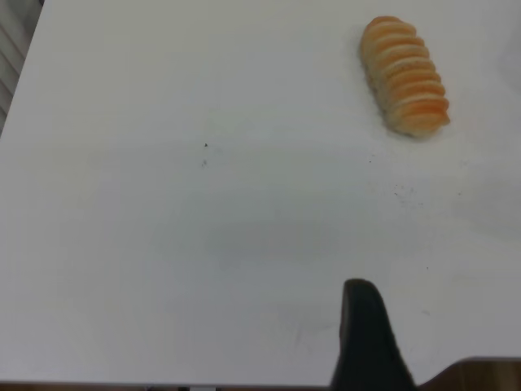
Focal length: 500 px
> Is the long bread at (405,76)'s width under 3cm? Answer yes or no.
no
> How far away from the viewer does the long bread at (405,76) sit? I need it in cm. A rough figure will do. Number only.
49
